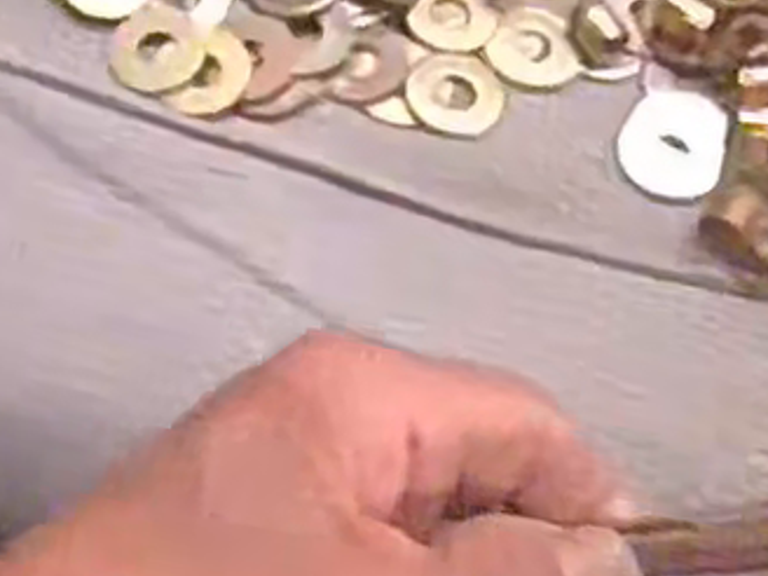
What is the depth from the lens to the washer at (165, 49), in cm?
32.3
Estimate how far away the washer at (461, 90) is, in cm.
31.9
